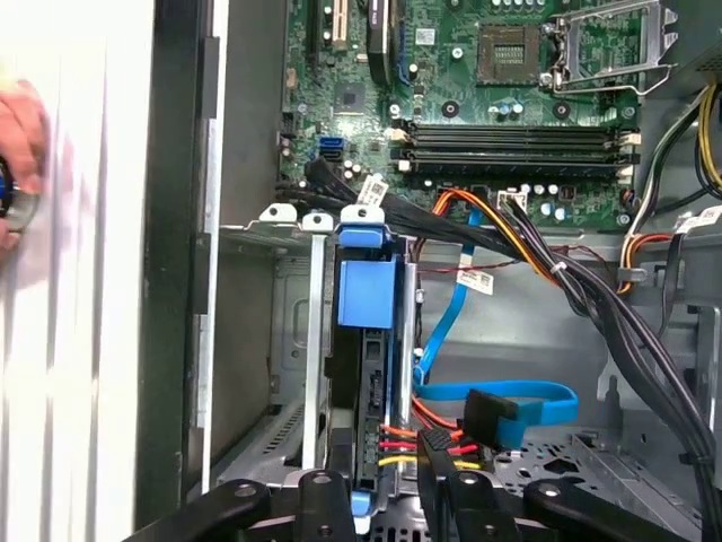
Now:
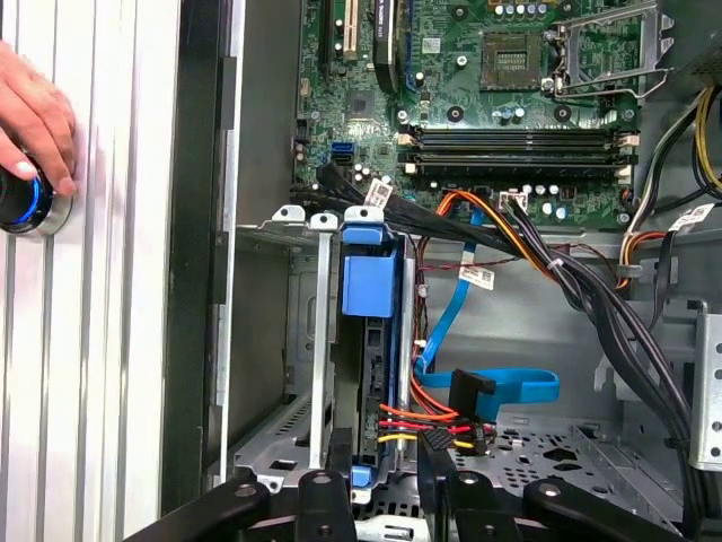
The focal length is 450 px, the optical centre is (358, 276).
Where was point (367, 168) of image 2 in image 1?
[357, 165]
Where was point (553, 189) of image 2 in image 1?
[552, 188]
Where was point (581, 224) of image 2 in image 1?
[580, 225]
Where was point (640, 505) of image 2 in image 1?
hidden
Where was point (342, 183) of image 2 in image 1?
[333, 180]
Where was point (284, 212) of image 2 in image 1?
[273, 212]
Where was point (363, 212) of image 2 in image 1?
[362, 213]
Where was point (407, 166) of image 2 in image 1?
[401, 163]
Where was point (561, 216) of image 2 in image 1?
[560, 217]
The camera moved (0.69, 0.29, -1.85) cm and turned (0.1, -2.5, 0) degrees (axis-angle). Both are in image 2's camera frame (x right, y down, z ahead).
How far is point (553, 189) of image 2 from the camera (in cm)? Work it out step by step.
Same point in image 1: (552, 188)
Lens distortion: small
Corrected for the turn = (552, 188) rotated by (-0.1, 2.5, 0) degrees = (576, 187)
Shift in x = 576 - 553 = 23 px
Pixels from centre = 576 - 358 = 218 px
Depth = (focal length · move right - pixels from centre · move ahead) / shift = (450 · 0.69 - 218 · (-1.85)) / 23 = (310.5 - (-403.3)) / 23 = 713.8 / 23 = 31.0 cm
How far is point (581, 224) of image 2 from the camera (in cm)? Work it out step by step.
Same point in image 1: (580, 225)
Lens distortion: small
Corrected for the turn = (580, 225) rotated by (-0.1, 2.5, 0) degrees = (605, 225)
Shift in x = 605 - 581 = 24 px
Pixels from centre = 605 - 358 = 247 px
Depth = (focal length · move right - pixels from centre · move ahead) / shift = (450 · 0.69 - 247 · (-1.85)) / 24 = (310.5 - (-456.95)) / 24 = 767.45 / 24 = 32.0 cm
